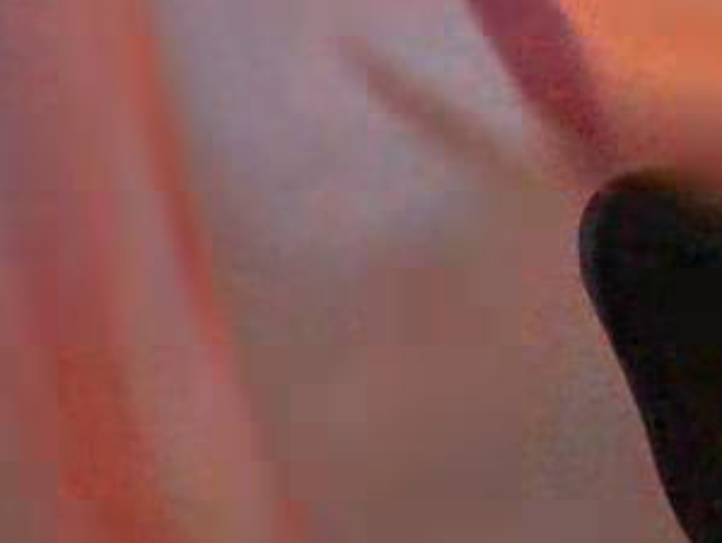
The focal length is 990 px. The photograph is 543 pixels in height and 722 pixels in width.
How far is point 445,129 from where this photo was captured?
0.151 metres

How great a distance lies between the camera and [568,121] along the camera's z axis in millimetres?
146

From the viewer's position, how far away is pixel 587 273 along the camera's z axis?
4.23 inches

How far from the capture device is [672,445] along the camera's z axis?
3.65 inches

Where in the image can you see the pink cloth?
(237, 177)

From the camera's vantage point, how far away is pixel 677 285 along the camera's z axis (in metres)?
0.089

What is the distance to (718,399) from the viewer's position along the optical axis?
0.084m

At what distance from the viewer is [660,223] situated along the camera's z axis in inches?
3.66
